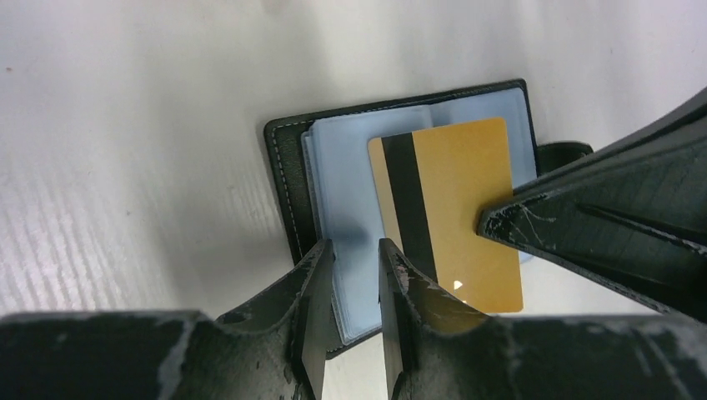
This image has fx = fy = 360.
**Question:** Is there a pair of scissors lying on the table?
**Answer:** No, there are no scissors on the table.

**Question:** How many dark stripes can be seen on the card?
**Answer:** There is one dark stripe on the card.

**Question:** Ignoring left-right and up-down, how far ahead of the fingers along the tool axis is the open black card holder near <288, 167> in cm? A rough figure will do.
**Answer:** ~2cm

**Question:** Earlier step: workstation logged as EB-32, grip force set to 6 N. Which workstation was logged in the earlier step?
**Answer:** The workstation was logged as EB-32.

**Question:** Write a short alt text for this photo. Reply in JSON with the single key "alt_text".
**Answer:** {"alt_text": "Black gripper jaws around an open black holder with a pale blue inside and a gold card, on a light table."}

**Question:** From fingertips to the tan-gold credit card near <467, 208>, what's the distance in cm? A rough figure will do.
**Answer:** ~5cm

